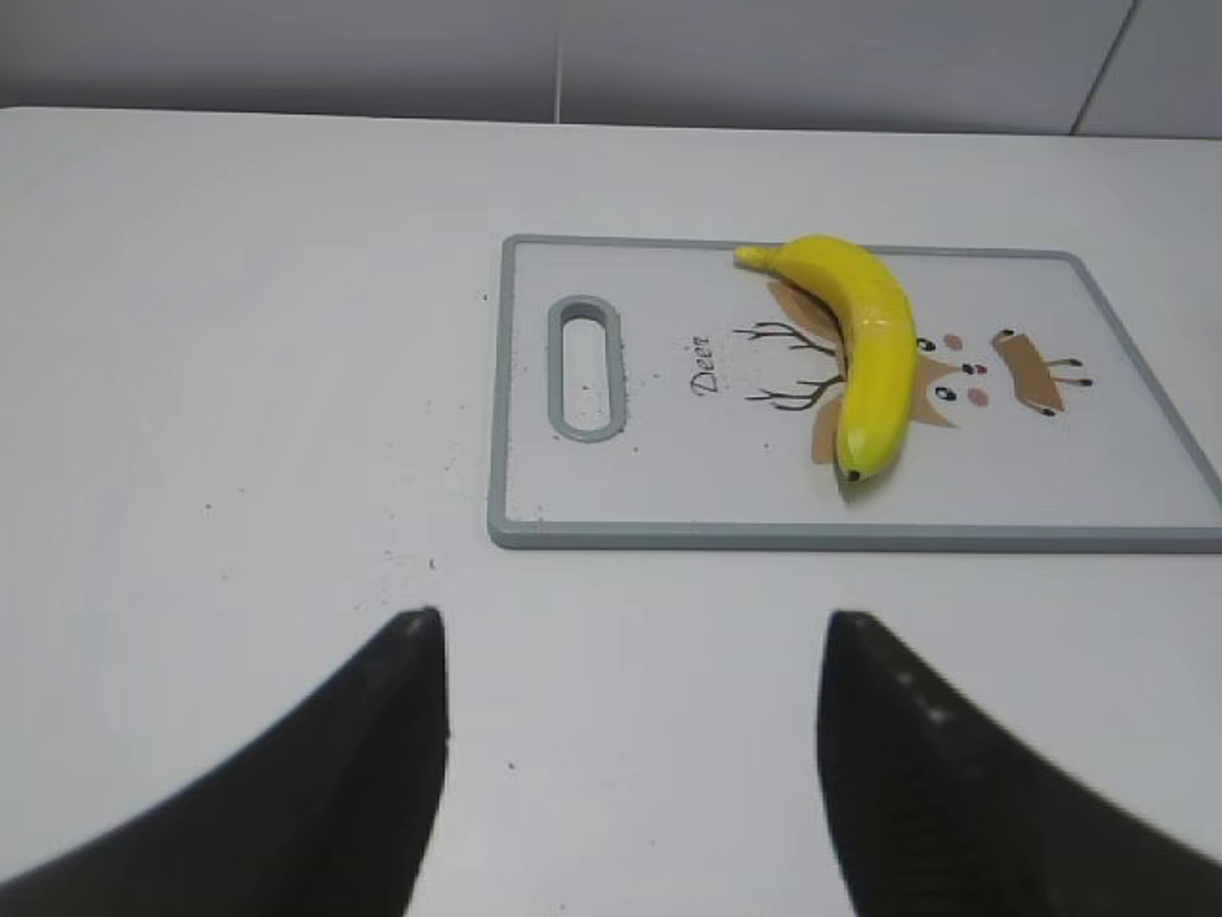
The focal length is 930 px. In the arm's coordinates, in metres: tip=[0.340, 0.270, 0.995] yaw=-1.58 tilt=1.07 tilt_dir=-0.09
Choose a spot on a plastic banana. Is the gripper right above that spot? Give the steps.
Plastic banana: at (833, 268)
Spot straight below the gripper: below the image
Error right in the image ≈ 0.148 m
Error up in the image ≈ 0.351 m
Image right, in the arm's axes = (cos(yaw), sin(yaw)) = (cos(-1.58), sin(-1.58)) = (-0.009, -1.000)
Image up, in the arm's axes = (-sin(yaw), cos(yaw)) = (1.000, -0.009)
Move = error right × image right + error up × image up = 0.148 × (-0.009, -1.000) + 0.351 × (1.000, -0.009) = (0.350, -0.151) m
Goal = tip + move = (0.340, 0.270) + (0.350, -0.151) = (0.690, 0.119) m
Distance to move = √(0.350² + (-0.151)²) = 0.381 m
Lined up (within 0.02 m)? 0.381 ≥ 0.02, so no
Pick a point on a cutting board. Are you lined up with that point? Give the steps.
Cutting board: at (673, 381)
Spot straight below the gripper: below the image
Error right in the image ≈ 0.062 m
Error up in the image ≈ 0.286 m
Image right, in the arm's axes = (cos(yaw), sin(yaw)) = (cos(-1.58), sin(-1.58)) = (-0.009, -1.000)
Image up, in the arm's axes = (-sin(yaw), cos(yaw)) = (1.000, -0.009)
Move = error right × image right + error up × image up = 0.062 × (-0.009, -1.000) + 0.286 × (1.000, -0.009) = (0.285, -0.065) m
Goal = tip + move = (0.340, 0.270) + (0.285, -0.065) = (0.625, 0.205) m
Distance to move = √(0.285² + (-0.065)²) = 0.292 m
Lined up (within 0.02 m)? 0.292 ≥ 0.02, so no
